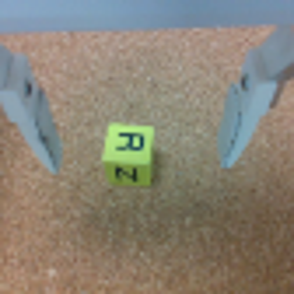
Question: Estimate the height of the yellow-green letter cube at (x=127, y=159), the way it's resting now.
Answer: Its top is 3.5 cm up.

